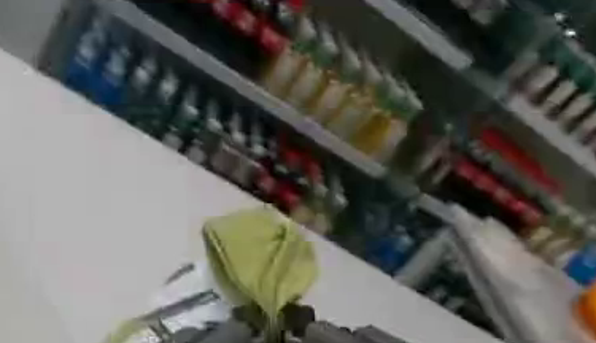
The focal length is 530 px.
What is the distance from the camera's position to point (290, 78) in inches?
53.17

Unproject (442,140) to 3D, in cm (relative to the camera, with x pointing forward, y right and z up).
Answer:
(137.4, 36.0, 7.7)

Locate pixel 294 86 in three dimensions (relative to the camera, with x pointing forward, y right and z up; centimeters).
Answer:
(136.0, -1.2, 21.7)

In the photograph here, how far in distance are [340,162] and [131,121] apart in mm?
659

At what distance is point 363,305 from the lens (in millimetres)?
631

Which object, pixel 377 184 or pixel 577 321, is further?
pixel 377 184

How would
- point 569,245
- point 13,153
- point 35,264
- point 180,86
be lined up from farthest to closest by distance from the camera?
point 569,245, point 180,86, point 13,153, point 35,264

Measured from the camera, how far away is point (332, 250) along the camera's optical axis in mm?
697

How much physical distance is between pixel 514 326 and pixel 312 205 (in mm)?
623

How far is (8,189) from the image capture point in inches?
15.61

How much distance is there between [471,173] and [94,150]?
125.0 cm

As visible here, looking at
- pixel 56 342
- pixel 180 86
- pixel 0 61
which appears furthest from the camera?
pixel 180 86

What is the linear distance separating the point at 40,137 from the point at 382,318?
17.03 inches

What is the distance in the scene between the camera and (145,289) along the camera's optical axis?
0.412 meters

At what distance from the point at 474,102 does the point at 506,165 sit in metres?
0.322

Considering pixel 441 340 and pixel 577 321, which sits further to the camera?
pixel 577 321

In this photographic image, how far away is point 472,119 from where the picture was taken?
133.2 centimetres

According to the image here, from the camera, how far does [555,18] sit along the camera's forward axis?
1.266 meters

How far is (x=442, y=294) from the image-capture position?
1.676 metres

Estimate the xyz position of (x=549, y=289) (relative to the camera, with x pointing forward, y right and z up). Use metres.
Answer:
(1.141, 0.517, -0.247)

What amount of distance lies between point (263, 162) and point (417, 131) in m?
0.427

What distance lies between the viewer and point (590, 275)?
110.0 centimetres
